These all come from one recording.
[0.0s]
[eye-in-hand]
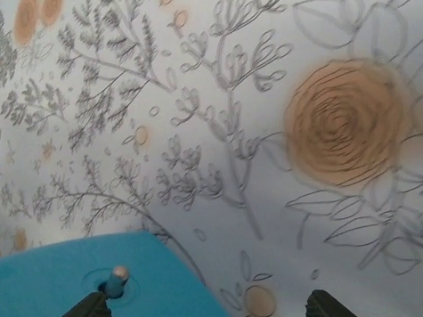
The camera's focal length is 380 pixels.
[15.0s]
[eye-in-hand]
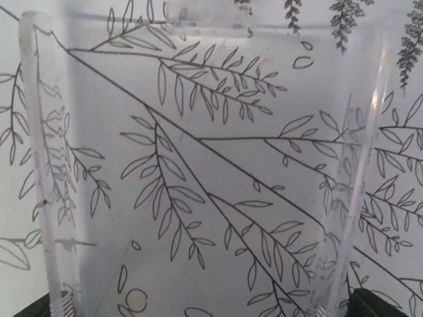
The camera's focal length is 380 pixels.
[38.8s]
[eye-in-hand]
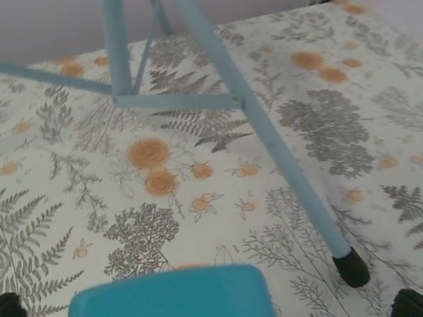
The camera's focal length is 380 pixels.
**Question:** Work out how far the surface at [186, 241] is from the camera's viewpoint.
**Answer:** 30.2 cm

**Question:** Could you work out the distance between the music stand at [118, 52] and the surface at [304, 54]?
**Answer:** 25.3 cm

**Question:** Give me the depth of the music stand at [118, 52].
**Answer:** 33.0 cm

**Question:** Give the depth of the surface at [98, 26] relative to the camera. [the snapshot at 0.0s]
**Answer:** 21.5 cm

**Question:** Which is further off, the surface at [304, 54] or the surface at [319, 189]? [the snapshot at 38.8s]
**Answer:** The surface at [304, 54]

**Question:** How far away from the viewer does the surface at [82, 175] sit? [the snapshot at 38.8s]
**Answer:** 35.0 cm

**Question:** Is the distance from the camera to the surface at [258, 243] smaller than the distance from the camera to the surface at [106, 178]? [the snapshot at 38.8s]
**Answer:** Yes

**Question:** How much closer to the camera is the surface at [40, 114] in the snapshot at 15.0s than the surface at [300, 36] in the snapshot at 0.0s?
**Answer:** 3.2 cm

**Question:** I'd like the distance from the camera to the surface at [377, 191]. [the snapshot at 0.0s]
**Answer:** 10.8 cm

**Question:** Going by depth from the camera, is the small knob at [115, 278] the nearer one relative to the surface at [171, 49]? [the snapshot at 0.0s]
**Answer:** Yes

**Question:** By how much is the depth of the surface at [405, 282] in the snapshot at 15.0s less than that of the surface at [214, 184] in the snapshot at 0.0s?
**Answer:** 5.3 cm

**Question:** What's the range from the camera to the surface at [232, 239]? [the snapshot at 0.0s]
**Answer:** 14.0 cm

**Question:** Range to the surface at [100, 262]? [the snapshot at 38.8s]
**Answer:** 28.9 cm

